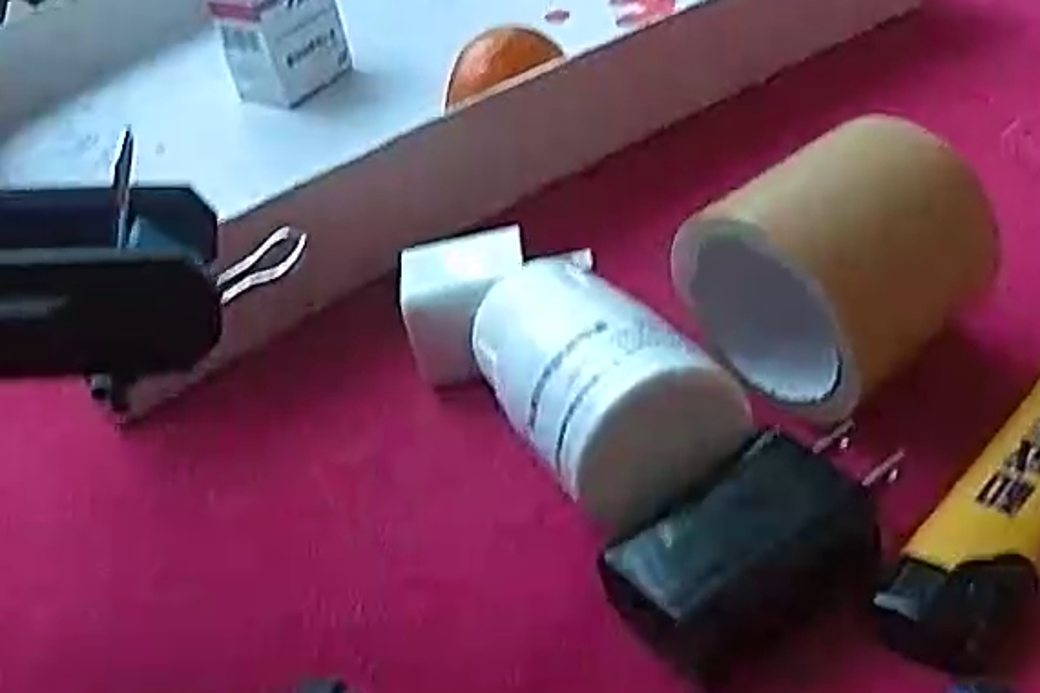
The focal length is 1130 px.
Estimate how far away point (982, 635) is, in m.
0.178
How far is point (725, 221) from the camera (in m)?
0.211
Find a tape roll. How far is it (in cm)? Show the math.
Pixel: (842, 259)
Endpoints: (766, 174), (923, 349)
Apparent span = √((923 - 766)² + (349 - 174)²) = 235 px
Physical span ≈ 4.5 cm
Depth = focal length · physical span / apparent span = 1130 · 4.5 / 235 = 21.6 cm
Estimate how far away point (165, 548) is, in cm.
22.9
